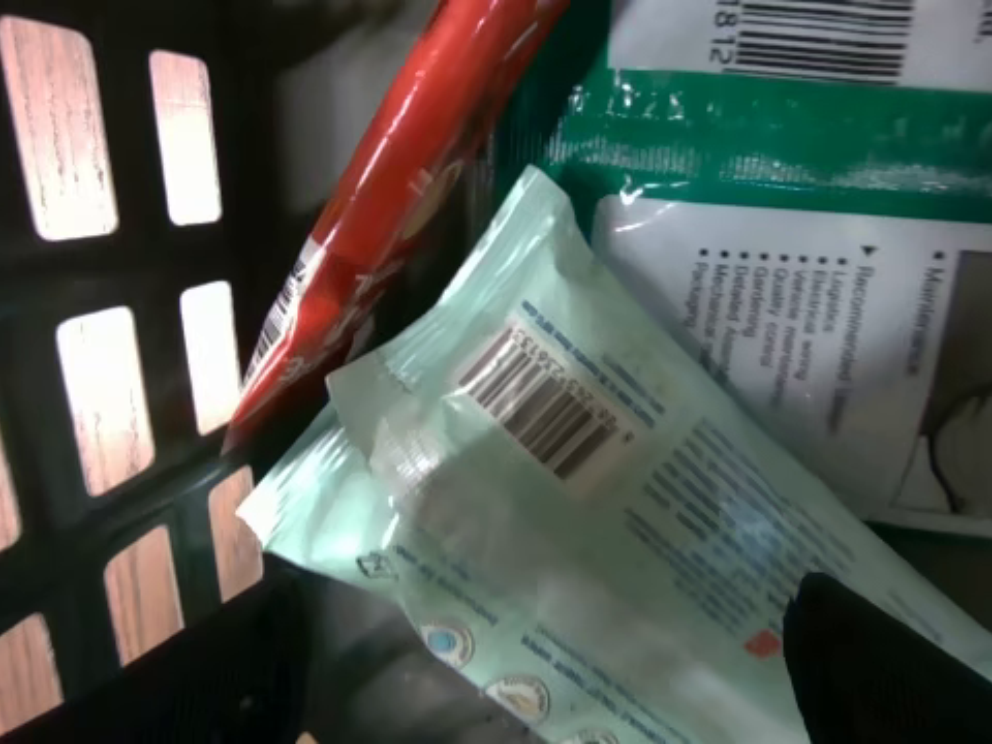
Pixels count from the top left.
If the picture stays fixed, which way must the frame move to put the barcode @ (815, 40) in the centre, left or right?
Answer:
right
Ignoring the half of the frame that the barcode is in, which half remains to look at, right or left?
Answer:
left
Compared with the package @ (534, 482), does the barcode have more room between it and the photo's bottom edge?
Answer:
yes
